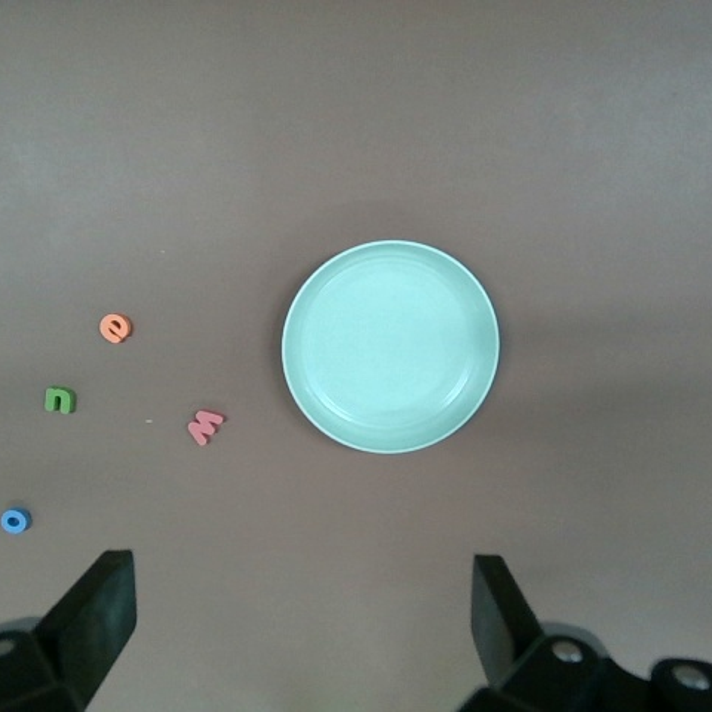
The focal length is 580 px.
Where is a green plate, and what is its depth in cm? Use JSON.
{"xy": [390, 346], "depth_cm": 54.3}
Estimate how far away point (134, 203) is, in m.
0.511
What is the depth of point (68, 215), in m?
0.512
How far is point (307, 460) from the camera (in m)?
0.571
